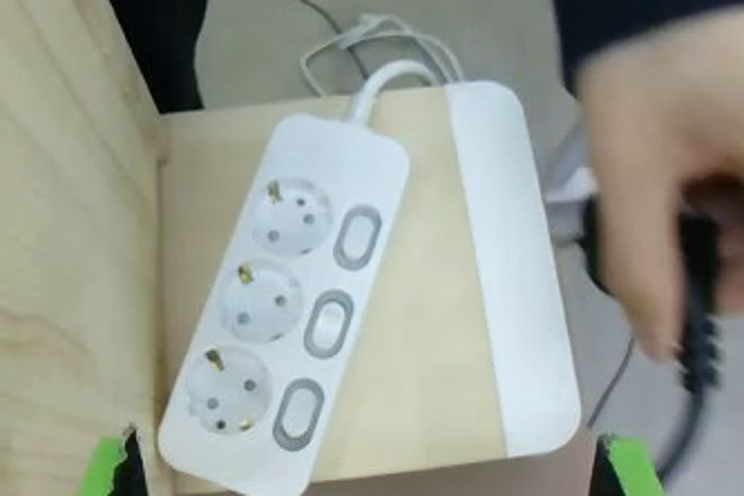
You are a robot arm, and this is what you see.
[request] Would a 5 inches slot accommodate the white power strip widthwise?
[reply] Yes.
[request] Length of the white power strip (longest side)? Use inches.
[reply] 6.9 inches.
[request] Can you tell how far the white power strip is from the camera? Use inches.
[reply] 13.9 inches.
